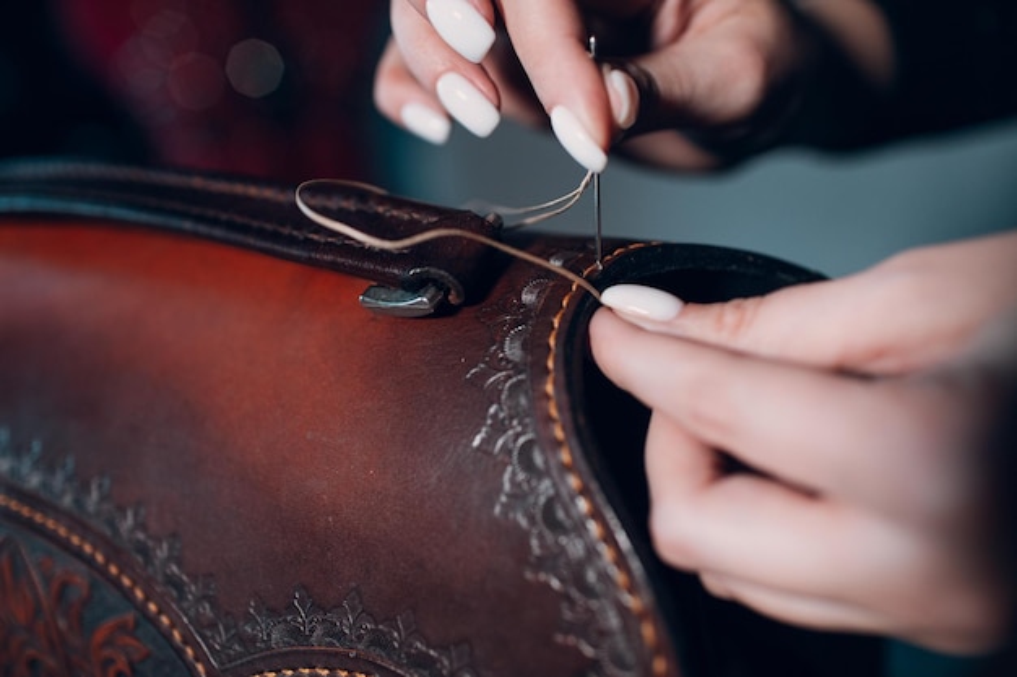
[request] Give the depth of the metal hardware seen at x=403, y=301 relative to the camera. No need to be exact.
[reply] 25 cm.
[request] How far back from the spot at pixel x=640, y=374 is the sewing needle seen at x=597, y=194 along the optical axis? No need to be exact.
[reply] 4 cm.
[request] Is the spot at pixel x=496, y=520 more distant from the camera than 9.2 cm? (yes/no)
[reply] Yes.
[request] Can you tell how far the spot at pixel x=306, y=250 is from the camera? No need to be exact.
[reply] 26 cm.
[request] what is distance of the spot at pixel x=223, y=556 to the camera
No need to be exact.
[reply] 26 cm.
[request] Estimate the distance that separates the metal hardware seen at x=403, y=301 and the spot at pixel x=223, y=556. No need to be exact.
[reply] 7 cm.
